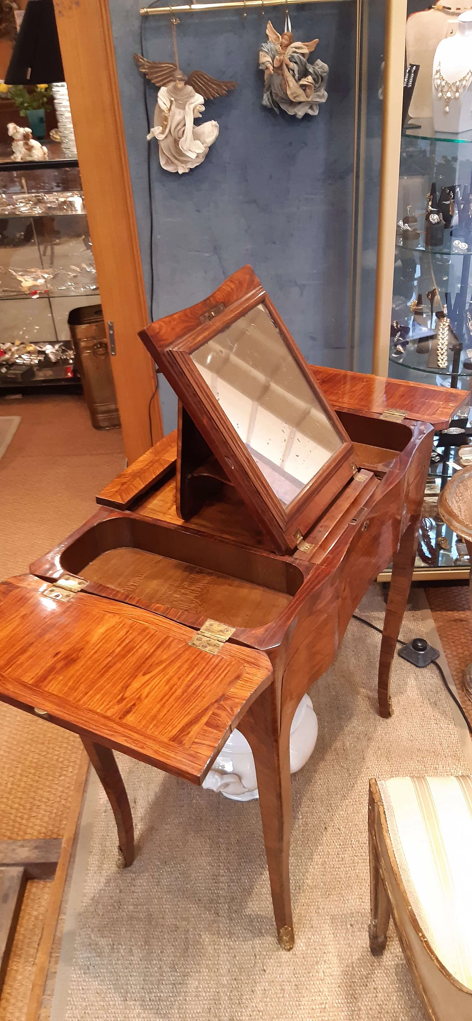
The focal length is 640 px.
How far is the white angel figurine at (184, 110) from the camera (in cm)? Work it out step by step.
Edges: (177, 64), (177, 173)
Actual size ≈ 29.7 cm
Apparent size = 173 - 64 = 109 px
Depth = focal length × actual size / apparent size = 640 × 29.7 / 109 = 174.4 cm
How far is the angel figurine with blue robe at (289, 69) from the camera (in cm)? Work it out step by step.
Edges: (289, 31), (289, 115)
Actual size ≈ 22.8 cm
Apparent size = 115 - 31 = 84 px
Depth = focal length × actual size / apparent size = 640 × 22.8 / 84 = 173.7 cm
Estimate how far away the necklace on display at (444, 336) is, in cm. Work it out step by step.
Edges: (445, 304), (441, 369)
Actual size ≈ 19.8 cm
Apparent size = √((445 - 441)² + (369 - 304)²) = 65 px
Depth = focal length × actual size / apparent size = 640 × 19.8 / 65 = 195.0 cm
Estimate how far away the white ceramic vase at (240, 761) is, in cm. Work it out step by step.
Edges: (203, 788), (315, 713)
Actual size ≈ 31.2 cm
Apparent size = √((315 - 203)² + (788 - 713)²) = 135 px
Depth = focal length × actual size / apparent size = 640 × 31.2 / 135 = 147.9 cm
